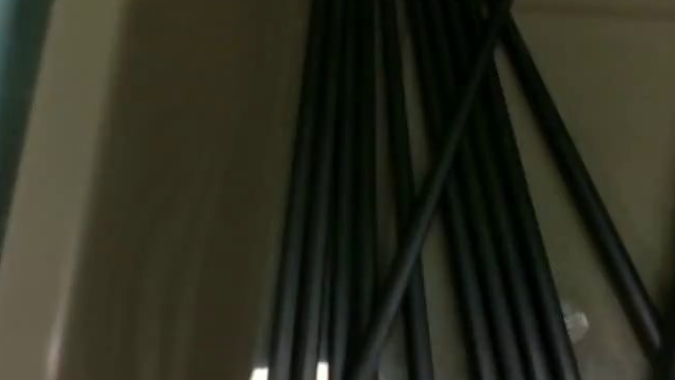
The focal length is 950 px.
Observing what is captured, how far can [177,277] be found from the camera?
0.195m

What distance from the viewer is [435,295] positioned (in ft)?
0.768

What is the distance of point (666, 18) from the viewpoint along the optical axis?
259 mm

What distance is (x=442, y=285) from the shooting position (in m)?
0.235

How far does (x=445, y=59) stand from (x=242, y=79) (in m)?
0.057

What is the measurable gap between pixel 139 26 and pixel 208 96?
0.033 meters

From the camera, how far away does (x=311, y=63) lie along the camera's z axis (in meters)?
0.251

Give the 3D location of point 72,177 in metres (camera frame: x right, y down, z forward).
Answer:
(-0.047, -0.002, 0.168)

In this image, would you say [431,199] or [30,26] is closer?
[30,26]

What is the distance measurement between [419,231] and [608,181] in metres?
0.052

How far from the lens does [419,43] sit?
0.844 ft

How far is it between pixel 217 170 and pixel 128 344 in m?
0.053

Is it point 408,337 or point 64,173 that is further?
point 408,337

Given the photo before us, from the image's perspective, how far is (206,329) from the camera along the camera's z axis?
20.8 centimetres

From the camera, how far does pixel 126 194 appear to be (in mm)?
174

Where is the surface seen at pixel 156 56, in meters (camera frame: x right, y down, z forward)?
(-0.035, -0.026, 0.188)

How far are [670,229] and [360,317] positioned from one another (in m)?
0.081

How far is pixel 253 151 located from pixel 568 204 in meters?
0.081

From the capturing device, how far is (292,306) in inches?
9.19

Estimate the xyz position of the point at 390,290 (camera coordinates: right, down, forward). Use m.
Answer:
(0.013, 0.024, 0.229)

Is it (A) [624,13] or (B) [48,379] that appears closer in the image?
(B) [48,379]
